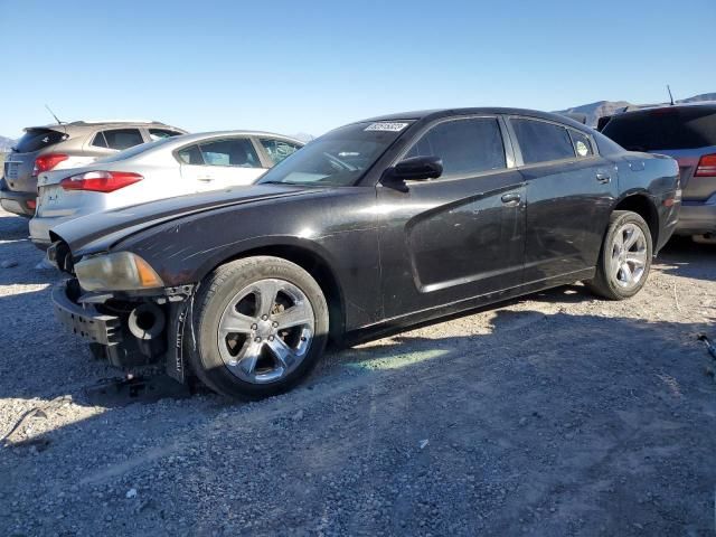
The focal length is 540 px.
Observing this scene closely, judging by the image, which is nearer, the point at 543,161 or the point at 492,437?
the point at 492,437

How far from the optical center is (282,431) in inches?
103

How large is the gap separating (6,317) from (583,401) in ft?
14.6

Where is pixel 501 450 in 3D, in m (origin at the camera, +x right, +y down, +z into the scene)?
(0.63, 0.79, 2.37)

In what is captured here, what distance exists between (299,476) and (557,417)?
1269 mm

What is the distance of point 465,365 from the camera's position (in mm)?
3307

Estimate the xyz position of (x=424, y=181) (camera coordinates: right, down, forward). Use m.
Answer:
(0.42, -0.55, 3.47)

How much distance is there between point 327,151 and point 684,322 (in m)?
2.88

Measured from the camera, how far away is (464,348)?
11.8ft

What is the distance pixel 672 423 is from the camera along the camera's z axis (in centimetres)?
254

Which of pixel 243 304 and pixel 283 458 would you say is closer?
pixel 283 458

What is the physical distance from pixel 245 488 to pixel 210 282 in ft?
3.39

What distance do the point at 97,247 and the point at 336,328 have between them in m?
1.36

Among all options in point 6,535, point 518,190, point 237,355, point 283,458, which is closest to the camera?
point 6,535

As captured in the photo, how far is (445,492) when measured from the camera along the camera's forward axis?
6.89ft

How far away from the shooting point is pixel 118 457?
2.45 meters

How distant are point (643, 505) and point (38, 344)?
385 centimetres

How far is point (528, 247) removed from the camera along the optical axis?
12.7 feet

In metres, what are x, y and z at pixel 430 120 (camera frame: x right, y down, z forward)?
(0.49, -1.02, 3.73)

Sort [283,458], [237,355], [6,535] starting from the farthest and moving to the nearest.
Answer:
[237,355], [283,458], [6,535]

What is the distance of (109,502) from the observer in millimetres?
2129

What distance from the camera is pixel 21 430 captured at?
2705mm

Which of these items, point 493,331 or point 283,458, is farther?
point 493,331
